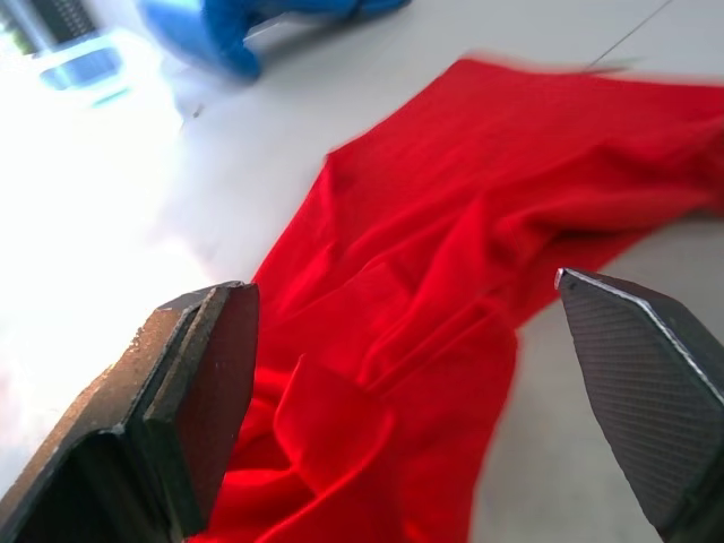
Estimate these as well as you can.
The red cloth at (407, 341) — depth?
roughly 15.0 centimeters

Okay, the surface at (387, 226) versus the surface at (636, 319): which one's closer to the camera?
the surface at (636, 319)

Would you say the surface at (404, 103) or the surface at (312, 291) is farther from the camera?
the surface at (404, 103)

camera to the surface at (217, 384) distance pls
roughly 6.9 centimeters

